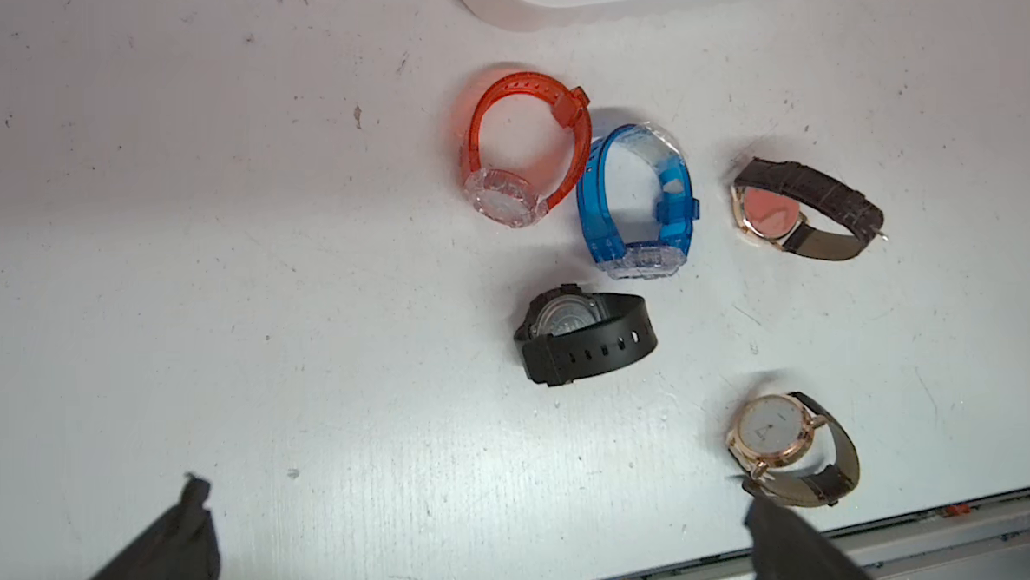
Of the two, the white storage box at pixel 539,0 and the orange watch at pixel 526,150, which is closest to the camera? The white storage box.
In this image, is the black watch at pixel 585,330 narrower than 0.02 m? No.
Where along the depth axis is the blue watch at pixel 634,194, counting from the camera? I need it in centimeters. Around 32.6 cm.
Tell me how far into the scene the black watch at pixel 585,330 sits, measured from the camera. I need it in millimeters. Around 255 mm.
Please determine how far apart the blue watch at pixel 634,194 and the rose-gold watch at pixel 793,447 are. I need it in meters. Around 0.144 m.
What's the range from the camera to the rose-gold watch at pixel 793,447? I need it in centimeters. Around 29.3 cm.
